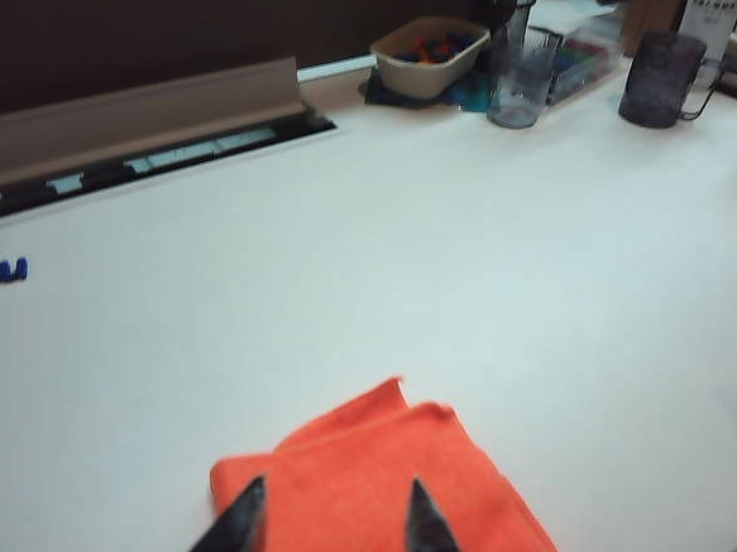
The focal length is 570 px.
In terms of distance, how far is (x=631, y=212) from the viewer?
22.13 inches

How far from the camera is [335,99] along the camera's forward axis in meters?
0.740

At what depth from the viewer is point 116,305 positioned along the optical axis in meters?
0.459

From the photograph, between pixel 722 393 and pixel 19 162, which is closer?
pixel 722 393

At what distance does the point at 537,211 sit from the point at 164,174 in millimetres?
381

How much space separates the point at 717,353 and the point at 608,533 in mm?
186

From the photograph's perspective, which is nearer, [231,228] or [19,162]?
[231,228]

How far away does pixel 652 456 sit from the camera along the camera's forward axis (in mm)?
362

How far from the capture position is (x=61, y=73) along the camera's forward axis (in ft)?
2.021

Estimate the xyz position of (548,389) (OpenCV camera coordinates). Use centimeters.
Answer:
(12.6, 8.0, 40.0)

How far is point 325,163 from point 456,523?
1.362ft

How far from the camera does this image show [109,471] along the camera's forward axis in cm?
35.4

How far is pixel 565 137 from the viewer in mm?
679

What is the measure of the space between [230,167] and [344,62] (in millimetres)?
276

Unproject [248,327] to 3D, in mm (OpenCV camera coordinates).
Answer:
(-91, 39, 441)

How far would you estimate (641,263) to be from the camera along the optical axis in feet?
1.655

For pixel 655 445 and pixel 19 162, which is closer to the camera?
pixel 655 445

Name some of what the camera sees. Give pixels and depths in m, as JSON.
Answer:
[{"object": "orange cloth", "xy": [383, 505], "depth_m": 0.323}]
